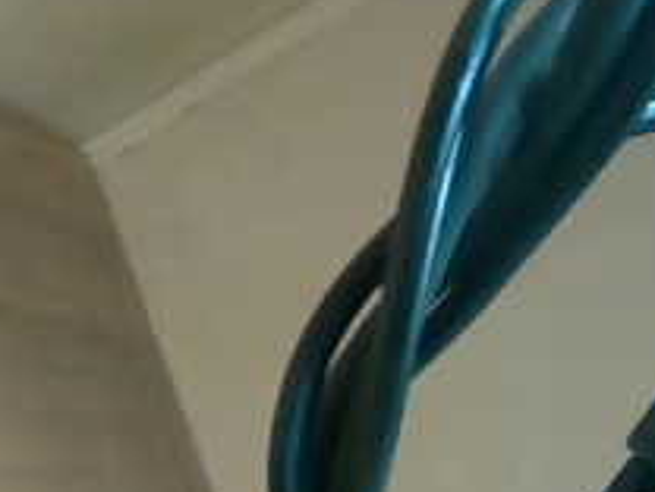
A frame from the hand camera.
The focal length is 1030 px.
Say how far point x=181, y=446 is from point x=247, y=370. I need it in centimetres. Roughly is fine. Roughly 9 cm
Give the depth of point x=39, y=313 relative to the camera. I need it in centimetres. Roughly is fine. Roughly 81 cm
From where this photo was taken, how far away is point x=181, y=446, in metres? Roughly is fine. Roughly 0.90 m
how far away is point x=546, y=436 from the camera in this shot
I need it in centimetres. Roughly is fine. Roughly 82 cm
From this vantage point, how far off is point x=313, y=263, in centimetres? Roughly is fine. Roughly 92 cm
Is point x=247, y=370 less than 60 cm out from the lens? Nope
